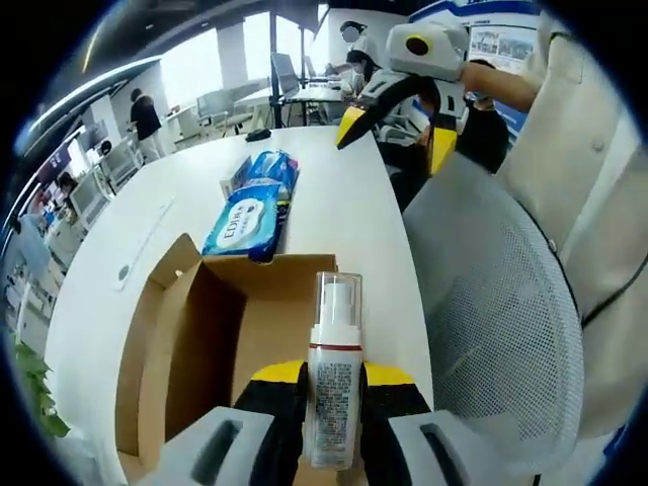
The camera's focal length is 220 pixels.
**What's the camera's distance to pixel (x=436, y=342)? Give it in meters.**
Roughly 0.275 meters from the viewpoint.

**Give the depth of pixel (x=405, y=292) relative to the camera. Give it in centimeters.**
28.5 centimeters, roughly.

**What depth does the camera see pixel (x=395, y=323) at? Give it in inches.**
It's about 10.2 inches away.

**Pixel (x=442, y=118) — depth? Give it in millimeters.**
Its depth is about 137 millimeters.

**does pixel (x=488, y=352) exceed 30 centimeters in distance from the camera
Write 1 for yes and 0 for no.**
0

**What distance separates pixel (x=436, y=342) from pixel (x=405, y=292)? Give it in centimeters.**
I'd say 9.4 centimeters.

